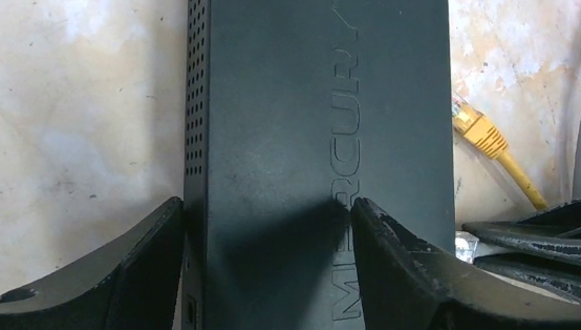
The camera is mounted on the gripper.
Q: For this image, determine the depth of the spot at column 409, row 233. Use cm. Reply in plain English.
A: The spot at column 409, row 233 appears at a camera distance of 11.3cm.
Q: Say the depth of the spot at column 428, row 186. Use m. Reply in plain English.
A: Relative to the camera, the spot at column 428, row 186 sits at a depth of 0.171m.
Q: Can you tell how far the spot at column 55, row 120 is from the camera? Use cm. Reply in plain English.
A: The camera sees the spot at column 55, row 120 at a depth of 13.6cm.
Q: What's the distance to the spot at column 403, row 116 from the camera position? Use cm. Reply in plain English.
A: From where the picture was taken, the spot at column 403, row 116 is about 16.7cm away.
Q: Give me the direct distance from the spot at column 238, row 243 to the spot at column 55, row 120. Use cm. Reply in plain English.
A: Taking depth into account, the spot at column 238, row 243 and the spot at column 55, row 120 are 6.8cm apart.
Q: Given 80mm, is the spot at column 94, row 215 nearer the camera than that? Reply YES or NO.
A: NO
